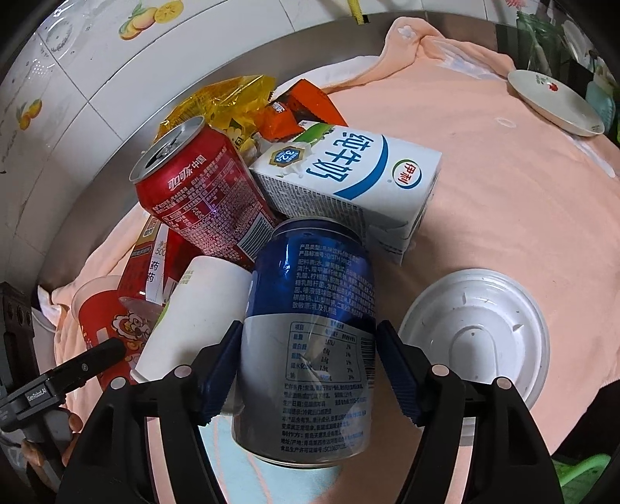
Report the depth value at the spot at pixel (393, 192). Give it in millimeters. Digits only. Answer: 108
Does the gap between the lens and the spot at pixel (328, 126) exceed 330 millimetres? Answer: No.
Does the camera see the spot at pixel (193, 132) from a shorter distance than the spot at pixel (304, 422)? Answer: No.
